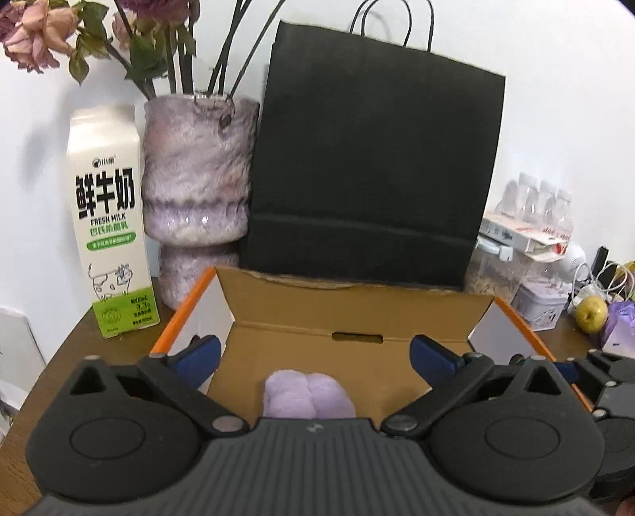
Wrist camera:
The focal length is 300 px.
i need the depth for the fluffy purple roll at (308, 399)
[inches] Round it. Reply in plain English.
From the viewpoint of this photo, the fluffy purple roll at (308, 399) is 7in away.
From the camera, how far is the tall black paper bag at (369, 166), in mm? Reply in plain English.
The z-distance from the camera to the tall black paper bag at (369, 166) is 269mm.
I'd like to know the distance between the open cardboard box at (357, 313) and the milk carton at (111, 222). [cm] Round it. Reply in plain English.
The distance of the open cardboard box at (357, 313) from the milk carton at (111, 222) is about 26cm.
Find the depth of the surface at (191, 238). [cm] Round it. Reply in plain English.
The surface at (191, 238) is at a depth of 26cm.
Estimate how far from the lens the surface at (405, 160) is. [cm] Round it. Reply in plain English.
From the lens, the surface at (405, 160) is about 27cm away.
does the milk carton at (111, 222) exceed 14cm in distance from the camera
Yes.
